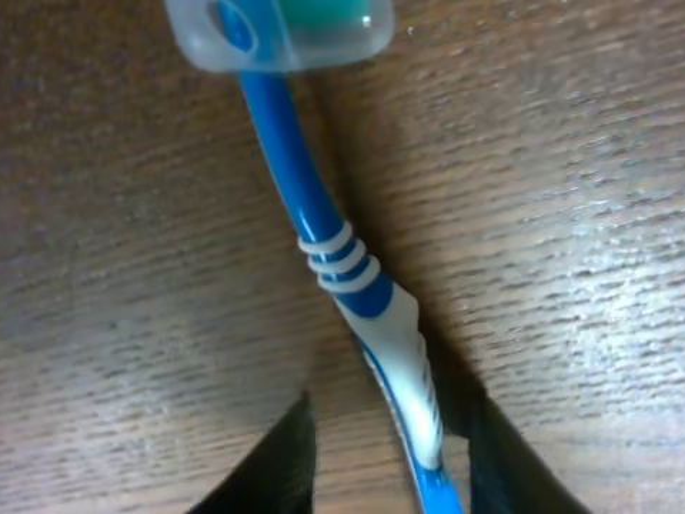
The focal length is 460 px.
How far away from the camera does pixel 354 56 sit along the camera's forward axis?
6.3 cm

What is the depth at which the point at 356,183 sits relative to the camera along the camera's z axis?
2.89 inches

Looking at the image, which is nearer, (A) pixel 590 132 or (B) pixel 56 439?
(A) pixel 590 132

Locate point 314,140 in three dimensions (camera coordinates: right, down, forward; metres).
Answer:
(-0.004, -0.018, 0.070)

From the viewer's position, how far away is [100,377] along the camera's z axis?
0.097 meters

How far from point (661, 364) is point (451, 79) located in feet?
0.224

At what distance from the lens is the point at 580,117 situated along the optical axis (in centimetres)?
6.6

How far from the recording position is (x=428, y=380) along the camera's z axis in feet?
0.279

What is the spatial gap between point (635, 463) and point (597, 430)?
1.5cm

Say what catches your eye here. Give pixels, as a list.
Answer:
- clear head cap [277, 29]

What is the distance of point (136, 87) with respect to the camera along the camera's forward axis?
0.070 m

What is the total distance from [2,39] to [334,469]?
0.098 meters

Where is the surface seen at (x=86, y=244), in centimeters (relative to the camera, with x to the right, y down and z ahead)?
(-4.4, -0.2, 8.3)

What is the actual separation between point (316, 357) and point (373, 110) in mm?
48

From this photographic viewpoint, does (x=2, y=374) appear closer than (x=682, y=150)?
No

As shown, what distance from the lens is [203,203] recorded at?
7.7cm

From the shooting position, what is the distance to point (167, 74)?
0.068 meters

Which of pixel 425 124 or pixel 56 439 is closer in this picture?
pixel 425 124
